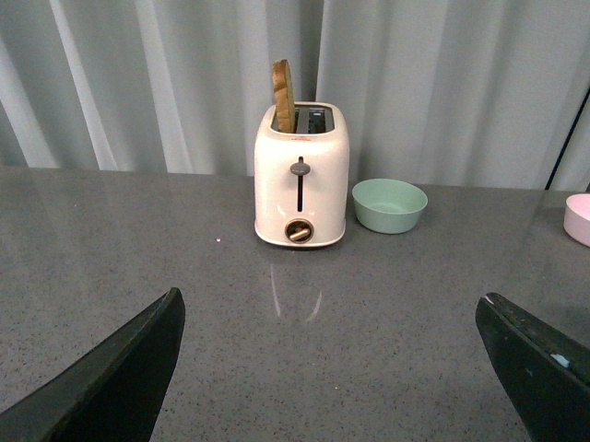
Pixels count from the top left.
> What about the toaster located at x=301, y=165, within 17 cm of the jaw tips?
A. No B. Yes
A. No
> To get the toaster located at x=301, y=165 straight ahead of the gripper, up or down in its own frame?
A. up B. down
B. down
